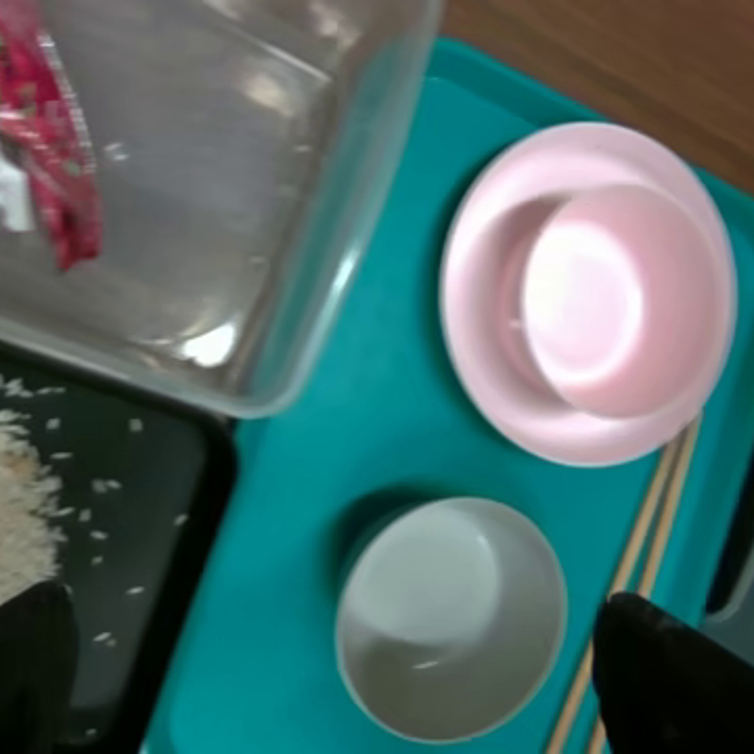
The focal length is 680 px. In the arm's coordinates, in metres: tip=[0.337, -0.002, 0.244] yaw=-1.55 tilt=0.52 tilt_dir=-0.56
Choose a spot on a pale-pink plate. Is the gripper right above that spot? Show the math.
Pale-pink plate: pixel (581, 158)
Where the gripper would land: (182, 432)
Gap right in the picture ≈ 0.211 m
Gap up in the picture ≈ 0.148 m
Picture right, in the arm's axes = (cos(yaw), sin(yaw)) = (cos(-1.55), sin(-1.55)) = (0.021, -1.000)
Picture up, in the arm's axes = (-sin(yaw), cos(yaw)) = (1.000, 0.021)
Move = gap right × picture right + gap up × picture up = 0.211 × (0.021, -1.000) + 0.148 × (1.000, 0.021) = (0.152, -0.208) m
New position = tip + move = (0.337, -0.002) + (0.152, -0.208) = (0.489, -0.210) m
Distance to move = √(0.152² + (-0.208)²) = 0.258 m
Lined up (within 0.02 m)? 0.258 ≥ 0.02, so no
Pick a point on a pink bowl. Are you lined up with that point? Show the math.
Pink bowl: pixel (623, 296)
Where the gripper would land: (182, 432)
Gap right in the picture ≈ 0.245 m
Gap up in the picture ≈ 0.074 m
Picture right, in the arm's axes = (cos(yaw), sin(yaw)) = (cos(-1.55), sin(-1.55)) = (0.021, -1.000)
Picture up, in the arm's axes = (-sin(yaw), cos(yaw)) = (1.000, 0.021)
Move = gap right × picture right + gap up × picture up = 0.245 × (0.021, -1.000) + 0.074 × (1.000, 0.021) = (0.079, -0.243) m
New position = tip + move = (0.337, -0.002) + (0.079, -0.243) = (0.416, -0.245) m
Distance to move = √(0.079² + (-0.243)²) = 0.256 m
Lined up (within 0.02 m)? 0.256 ≥ 0.02, so no
